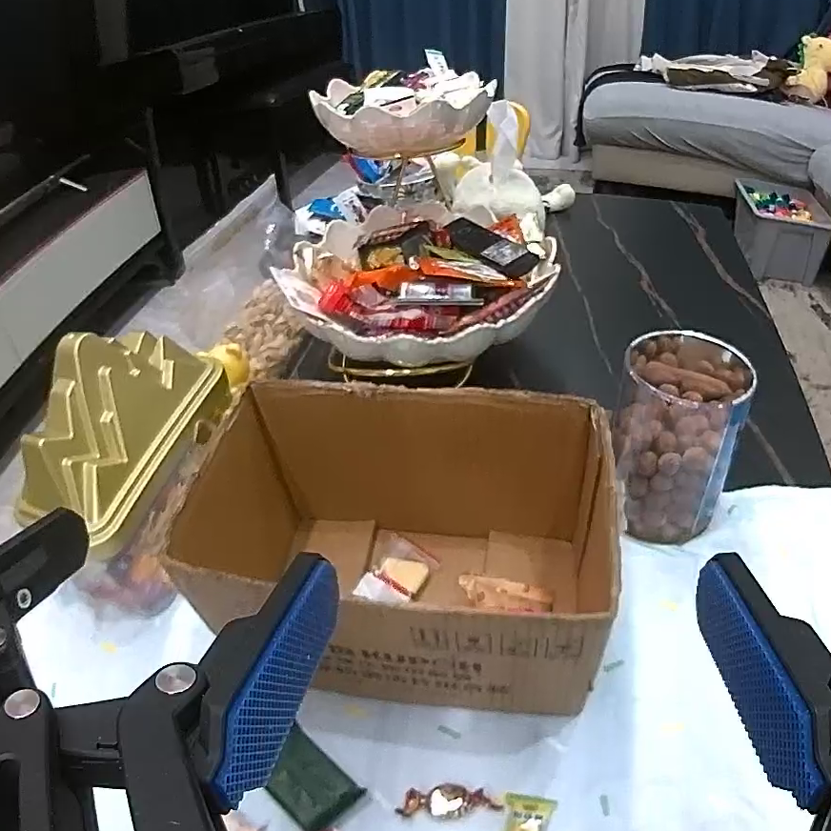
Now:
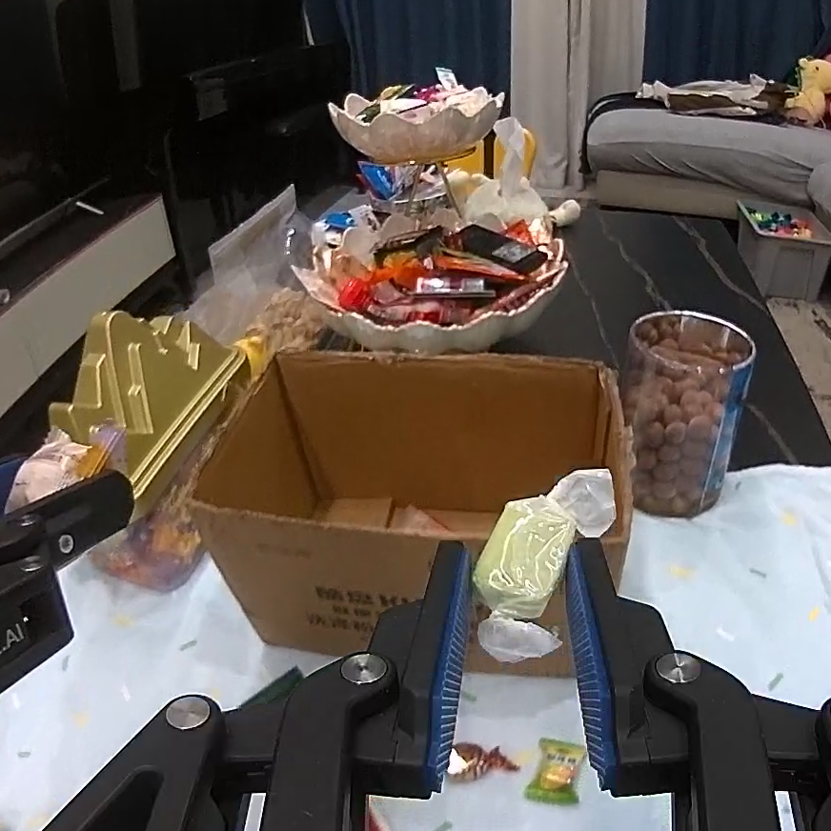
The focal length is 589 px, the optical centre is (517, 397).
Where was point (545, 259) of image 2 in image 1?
[537, 261]
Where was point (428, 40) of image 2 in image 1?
[421, 7]
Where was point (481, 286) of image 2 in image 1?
[469, 293]
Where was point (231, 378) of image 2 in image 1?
[208, 394]
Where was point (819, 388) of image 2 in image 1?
[813, 377]
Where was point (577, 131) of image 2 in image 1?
[573, 101]
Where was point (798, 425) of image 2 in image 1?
[793, 442]
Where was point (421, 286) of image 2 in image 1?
[405, 291]
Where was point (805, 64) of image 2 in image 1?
[809, 41]
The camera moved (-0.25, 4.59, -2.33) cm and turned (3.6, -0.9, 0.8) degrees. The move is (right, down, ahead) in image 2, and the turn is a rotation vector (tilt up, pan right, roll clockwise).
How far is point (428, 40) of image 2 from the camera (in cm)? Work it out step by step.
Same point in image 1: (421, 7)
Lens distortion: too large to triangulate
Estimated depth ≈ 221.7 cm
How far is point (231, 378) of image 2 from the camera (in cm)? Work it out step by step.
Same point in image 1: (208, 394)
Lens distortion: too large to triangulate
Estimated depth ≈ 46.1 cm
